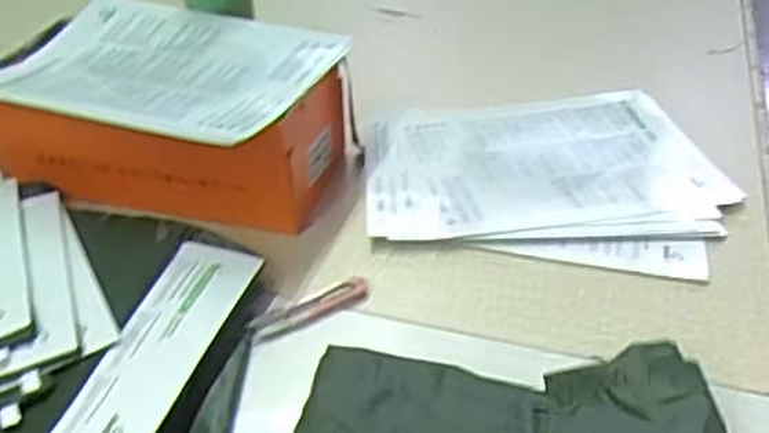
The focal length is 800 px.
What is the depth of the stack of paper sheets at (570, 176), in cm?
76.1
